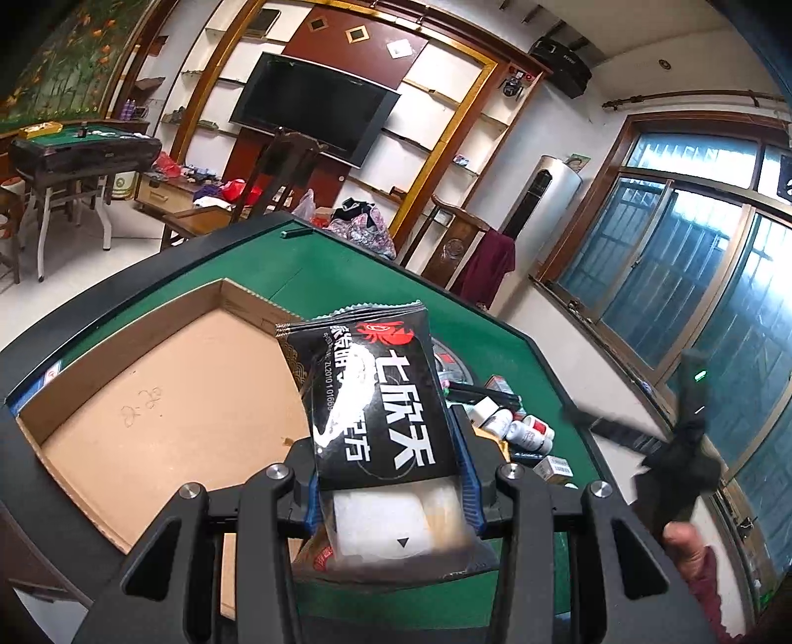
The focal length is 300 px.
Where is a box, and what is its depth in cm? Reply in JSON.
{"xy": [554, 468], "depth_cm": 34.6}
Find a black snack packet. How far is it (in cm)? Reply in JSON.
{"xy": [361, 365], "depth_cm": 11.0}
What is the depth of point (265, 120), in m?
1.799
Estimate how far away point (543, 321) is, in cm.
191.4
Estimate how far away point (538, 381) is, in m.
0.688
